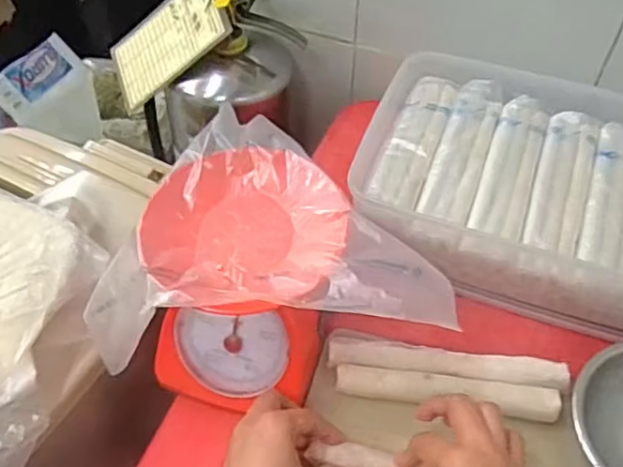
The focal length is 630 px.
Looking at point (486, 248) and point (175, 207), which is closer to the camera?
point (175, 207)

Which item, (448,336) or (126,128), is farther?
(126,128)

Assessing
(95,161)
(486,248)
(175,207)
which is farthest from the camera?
(95,161)

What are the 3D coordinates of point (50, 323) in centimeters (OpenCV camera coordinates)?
(-23.4, 8.0, 57.5)

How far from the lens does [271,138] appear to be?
0.578 meters

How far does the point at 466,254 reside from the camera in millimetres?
614

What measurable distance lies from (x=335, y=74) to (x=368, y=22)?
0.083 metres

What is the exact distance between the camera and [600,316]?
2.019 feet

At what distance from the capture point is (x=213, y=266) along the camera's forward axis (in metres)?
0.512

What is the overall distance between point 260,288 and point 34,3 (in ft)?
4.667

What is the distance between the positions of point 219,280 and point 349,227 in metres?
0.113

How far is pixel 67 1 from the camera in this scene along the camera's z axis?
1.608 metres

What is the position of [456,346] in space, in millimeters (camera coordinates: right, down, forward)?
(147, 115, 632)

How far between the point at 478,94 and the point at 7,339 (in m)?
0.562

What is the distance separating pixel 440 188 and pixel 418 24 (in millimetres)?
295

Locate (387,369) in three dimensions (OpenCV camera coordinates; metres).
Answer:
(0.069, 0.124, 0.571)

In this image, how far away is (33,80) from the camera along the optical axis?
0.996 meters

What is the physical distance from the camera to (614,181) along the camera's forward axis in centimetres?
67.0

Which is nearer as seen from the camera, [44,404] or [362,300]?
[362,300]

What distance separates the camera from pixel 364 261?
1.633ft

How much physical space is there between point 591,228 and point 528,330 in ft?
0.403

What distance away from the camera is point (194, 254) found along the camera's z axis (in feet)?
1.703

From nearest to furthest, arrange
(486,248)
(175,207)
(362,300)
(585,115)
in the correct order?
(362,300), (175,207), (486,248), (585,115)
